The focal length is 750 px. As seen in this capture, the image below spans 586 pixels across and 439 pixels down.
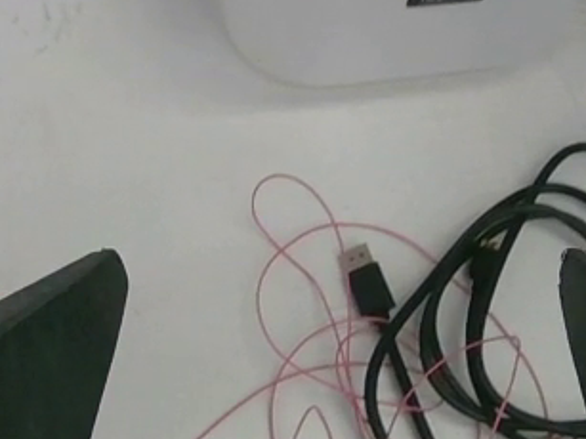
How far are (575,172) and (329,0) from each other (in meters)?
0.198

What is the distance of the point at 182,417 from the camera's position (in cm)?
38.4

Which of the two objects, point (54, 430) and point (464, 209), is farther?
point (464, 209)

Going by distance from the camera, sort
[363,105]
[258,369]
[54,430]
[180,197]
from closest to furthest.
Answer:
[54,430] < [258,369] < [180,197] < [363,105]

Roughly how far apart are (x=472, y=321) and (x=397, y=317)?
0.040 meters

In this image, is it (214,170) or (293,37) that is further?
(214,170)

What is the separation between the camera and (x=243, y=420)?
1.261ft

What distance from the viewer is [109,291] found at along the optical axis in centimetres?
14.7

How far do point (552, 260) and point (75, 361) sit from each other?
35.6cm

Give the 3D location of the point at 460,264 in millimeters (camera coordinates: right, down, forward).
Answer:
(95, 25, 420)

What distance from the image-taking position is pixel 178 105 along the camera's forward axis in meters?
0.464

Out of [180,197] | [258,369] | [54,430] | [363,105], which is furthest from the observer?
[363,105]

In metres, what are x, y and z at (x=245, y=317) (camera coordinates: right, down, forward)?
(-0.025, 0.052, 0.407)

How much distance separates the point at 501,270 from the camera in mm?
411

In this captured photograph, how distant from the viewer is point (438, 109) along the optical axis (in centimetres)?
47.3

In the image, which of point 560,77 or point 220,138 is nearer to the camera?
point 220,138

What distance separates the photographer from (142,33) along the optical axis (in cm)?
48.7

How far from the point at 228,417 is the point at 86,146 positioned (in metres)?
0.180

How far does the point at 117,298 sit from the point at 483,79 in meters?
0.383

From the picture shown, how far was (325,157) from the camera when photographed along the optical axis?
1.486ft

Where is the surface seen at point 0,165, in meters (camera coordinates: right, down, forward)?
(-0.167, -0.032, 0.441)

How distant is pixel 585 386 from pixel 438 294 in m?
0.274

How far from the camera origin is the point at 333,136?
460 millimetres
